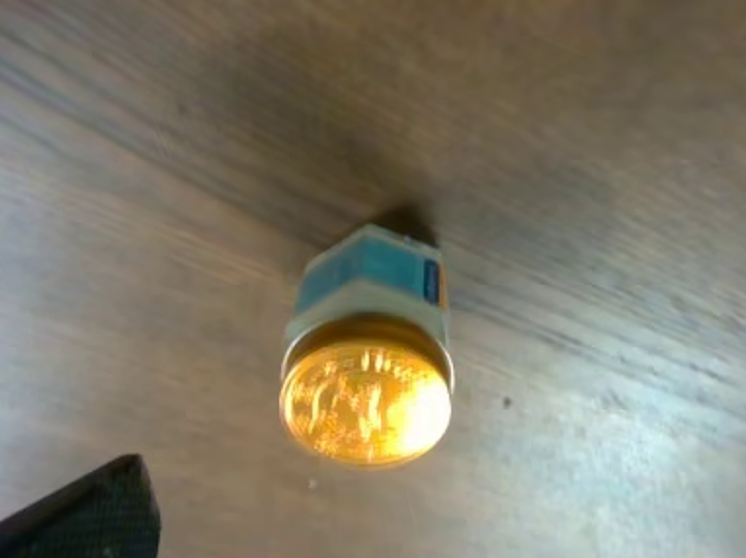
In this image, is the bottle less than 30 millimeters from the tips of the fingers? Return JSON. Answer: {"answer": false}
